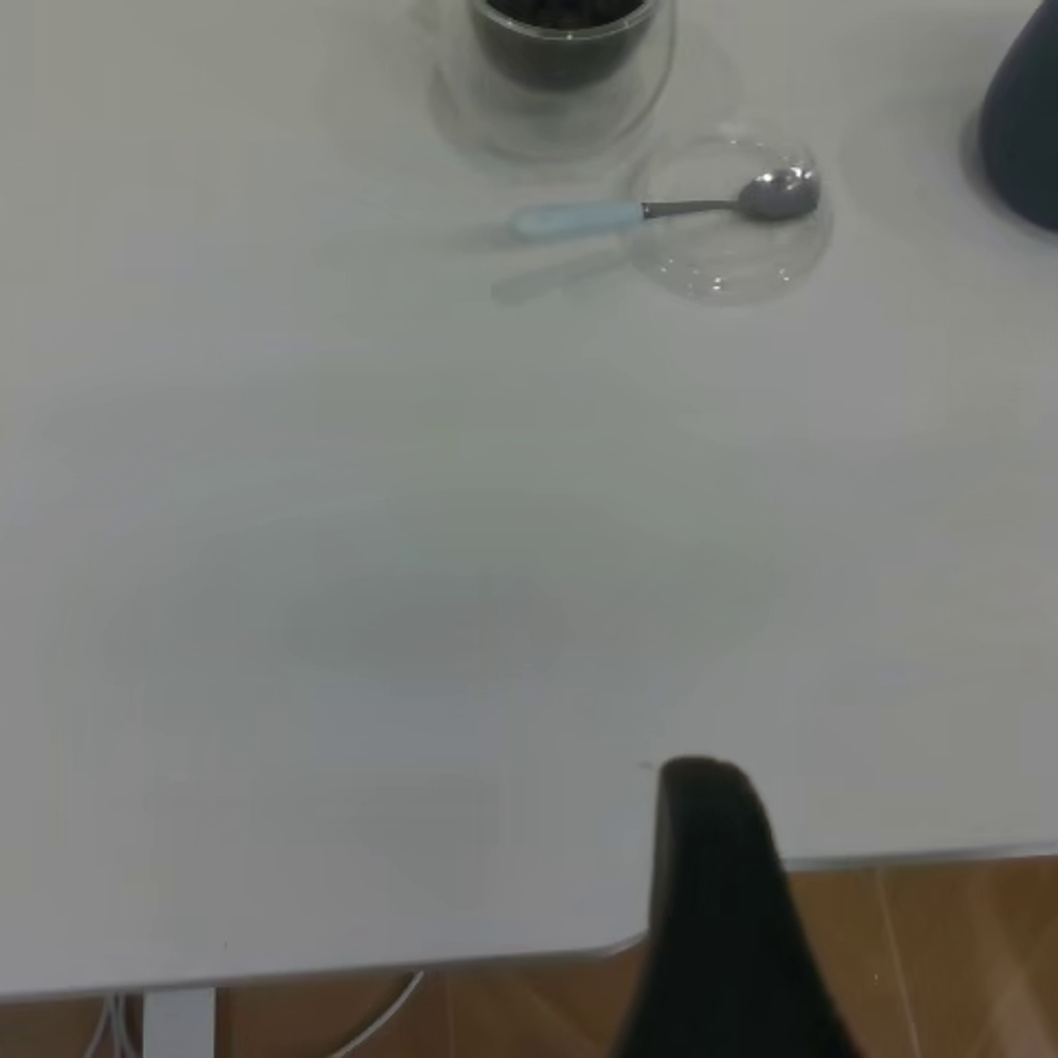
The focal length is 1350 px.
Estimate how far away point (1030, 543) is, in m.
0.519
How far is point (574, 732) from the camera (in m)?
0.484
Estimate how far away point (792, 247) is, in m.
0.576
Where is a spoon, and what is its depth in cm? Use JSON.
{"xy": [781, 197], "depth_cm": 58.4}
